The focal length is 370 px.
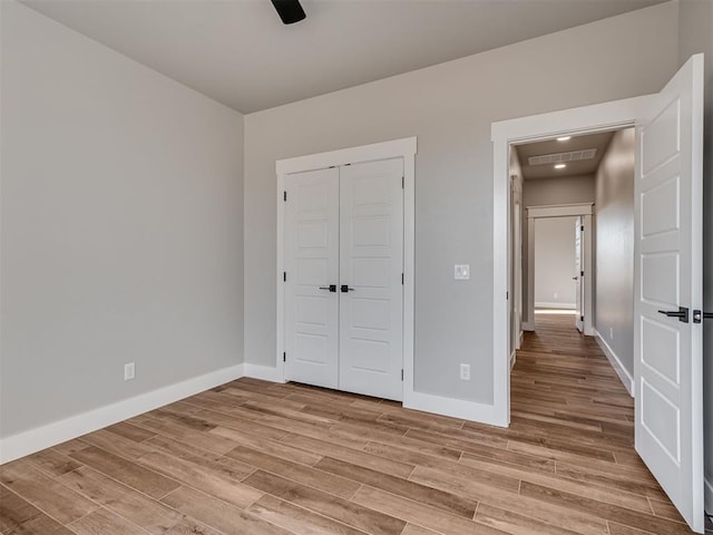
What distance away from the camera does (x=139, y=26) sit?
8.17 feet

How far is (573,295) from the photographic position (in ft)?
32.6

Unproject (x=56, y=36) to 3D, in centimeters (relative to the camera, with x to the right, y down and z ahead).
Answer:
(-199, -153, 245)

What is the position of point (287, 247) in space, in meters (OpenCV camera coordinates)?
(-0.69, -0.20, 3.72)

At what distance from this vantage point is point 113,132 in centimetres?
278

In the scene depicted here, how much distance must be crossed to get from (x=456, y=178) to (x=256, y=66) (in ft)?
6.05

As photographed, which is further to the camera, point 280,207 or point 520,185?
point 520,185

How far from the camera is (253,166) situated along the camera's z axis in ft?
12.9

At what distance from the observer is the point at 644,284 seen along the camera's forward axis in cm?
214

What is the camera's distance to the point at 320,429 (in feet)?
8.78

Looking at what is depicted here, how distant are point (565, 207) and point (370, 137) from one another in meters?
4.90

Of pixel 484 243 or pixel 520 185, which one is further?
pixel 520 185

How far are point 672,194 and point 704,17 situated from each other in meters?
0.96

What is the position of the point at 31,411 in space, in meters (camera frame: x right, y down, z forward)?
(-2.05, 0.91, 2.33)

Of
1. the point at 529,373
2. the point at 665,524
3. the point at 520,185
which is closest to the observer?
the point at 665,524

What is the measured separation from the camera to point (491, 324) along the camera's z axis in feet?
9.06

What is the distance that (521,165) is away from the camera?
18.2 feet

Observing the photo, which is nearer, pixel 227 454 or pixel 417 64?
pixel 227 454

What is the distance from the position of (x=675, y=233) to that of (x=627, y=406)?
6.79 ft

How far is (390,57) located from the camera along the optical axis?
285cm

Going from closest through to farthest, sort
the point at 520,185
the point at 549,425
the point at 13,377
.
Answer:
1. the point at 13,377
2. the point at 549,425
3. the point at 520,185

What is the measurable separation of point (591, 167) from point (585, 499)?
5571 mm

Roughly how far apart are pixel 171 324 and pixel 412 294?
2.11 m
